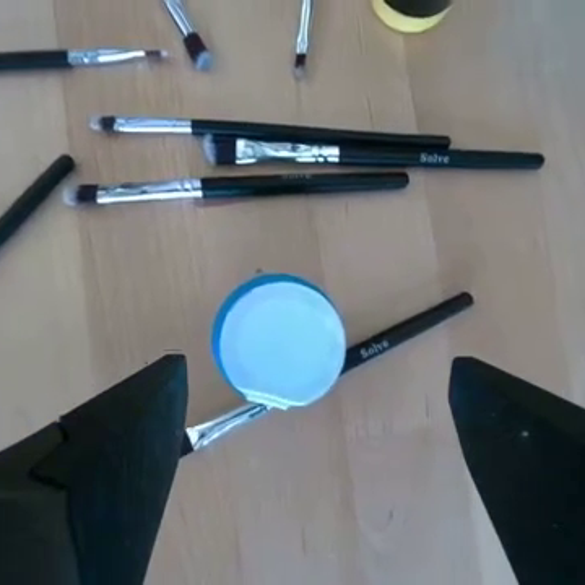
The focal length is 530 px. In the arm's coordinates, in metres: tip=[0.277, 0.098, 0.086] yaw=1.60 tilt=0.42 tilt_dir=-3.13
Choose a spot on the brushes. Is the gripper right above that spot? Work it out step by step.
Brushes: pixel (319, 150)
Where the gripper would land: (326, 377)
Error right in the picture: about 0.007 m
Error up in the picture: about 0.080 m
Picture right, in the arm's axes = (cos(yaw), sin(yaw)) = (cos(1.60), sin(1.60)) = (-0.029, 1.000)
Picture up, in the arm's axes = (-sin(yaw), cos(yaw)) = (-1.000, -0.029)
Move = error right * picture right + error up * picture up = 0.007 * (-0.029, 1.000) + 0.080 * (-1.000, -0.029) = (-0.080, 0.005) m
New position = tip + move = (0.277, 0.098) + (-0.080, 0.005) = (0.197, 0.103) m
Length of the move = sqrt((-0.080)^2 + 0.005^2) = 0.080 m
Lined up (within 0.02 m)? 0.080 >= 0.02, so no
